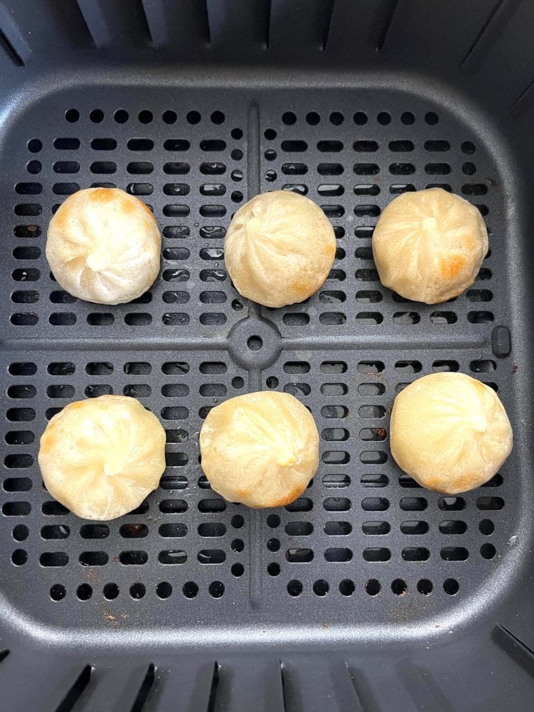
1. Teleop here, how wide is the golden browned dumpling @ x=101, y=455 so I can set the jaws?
Approximately 51 mm
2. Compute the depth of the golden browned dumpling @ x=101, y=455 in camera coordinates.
Approximately 340 mm
